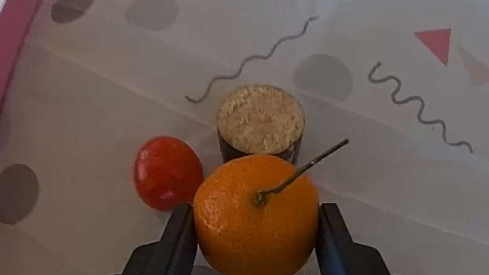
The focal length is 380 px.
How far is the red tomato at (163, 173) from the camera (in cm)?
15.2
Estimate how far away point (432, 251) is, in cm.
14.4
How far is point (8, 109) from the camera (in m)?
0.17
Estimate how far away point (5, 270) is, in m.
0.14
